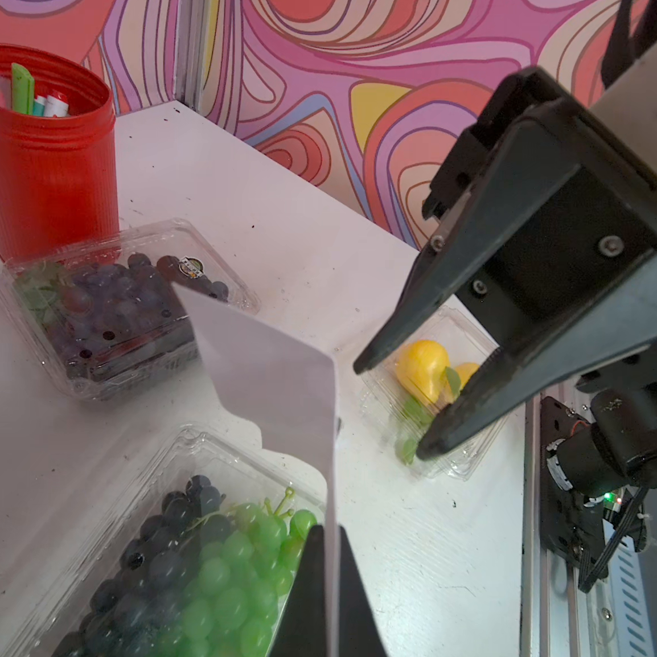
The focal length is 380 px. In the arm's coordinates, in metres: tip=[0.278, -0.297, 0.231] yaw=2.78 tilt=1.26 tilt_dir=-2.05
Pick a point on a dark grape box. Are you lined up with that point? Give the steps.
Dark grape box: pixel (91, 304)
Where the gripper would land, going straight down: (220, 643)
Gap right in the picture ≈ -0.137 m
Gap up in the picture ≈ 0.191 m
Picture right, in the arm's axes = (cos(yaw), sin(yaw)) = (cos(2.78), sin(2.78)) = (-0.935, 0.354)
Picture up, in the arm's axes = (-sin(yaw), cos(yaw)) = (-0.354, -0.935)
Move = gap right × picture right + gap up × picture up = -0.137 × (-0.935, 0.354) + 0.191 × (-0.354, -0.935) = (0.060, -0.227) m
Target = tip + move = (0.278, -0.297) + (0.060, -0.227) = (0.338, -0.524) m
Distance to move = √(0.060² + (-0.227)²) = 0.235 m
Lined up (within 0.02 m)? 0.235 ≥ 0.02, so no
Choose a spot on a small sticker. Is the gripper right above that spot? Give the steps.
Small sticker: pixel (191, 266)
Where the gripper would land, going straight down: (220, 643)
Gap right in the picture ≈ -0.078 m
Gap up in the picture ≈ 0.254 m
Picture right, in the arm's axes = (cos(yaw), sin(yaw)) = (cos(2.78), sin(2.78)) = (-0.935, 0.354)
Picture up, in the arm's axes = (-sin(yaw), cos(yaw)) = (-0.354, -0.935)
Move = gap right × picture right + gap up × picture up = -0.078 × (-0.935, 0.354) + 0.254 × (-0.354, -0.935) = (-0.017, -0.265) m
Target = tip + move = (0.278, -0.297) + (-0.017, -0.265) = (0.261, -0.562) m
Distance to move = √((-0.017)² + (-0.265)²) = 0.266 m
Lined up (within 0.02 m)? 0.266 ≥ 0.02, so no
